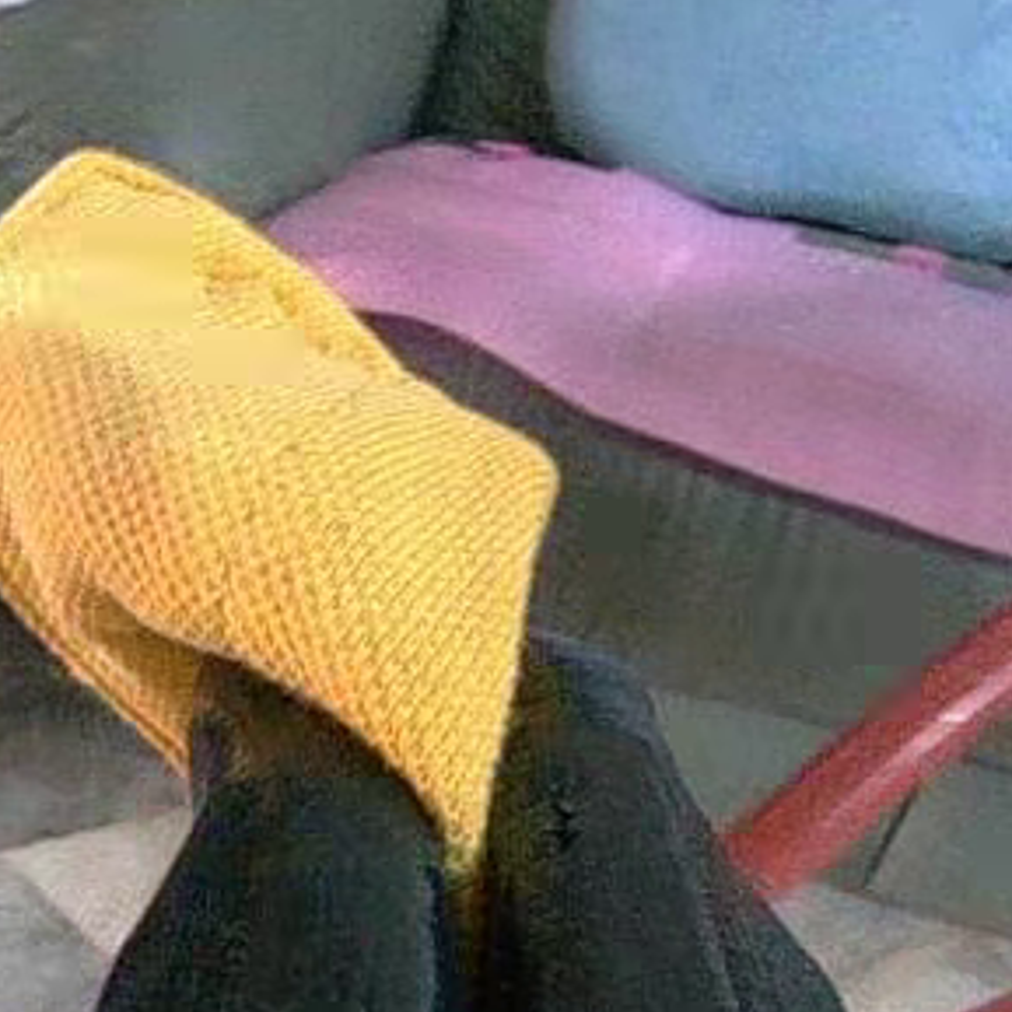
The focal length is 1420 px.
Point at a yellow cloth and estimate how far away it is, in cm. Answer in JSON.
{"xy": [183, 460], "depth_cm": 8.6}
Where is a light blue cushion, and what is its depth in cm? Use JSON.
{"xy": [908, 50], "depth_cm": 103.5}
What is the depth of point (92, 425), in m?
0.093
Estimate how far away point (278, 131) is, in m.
0.995
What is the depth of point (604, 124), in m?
1.129
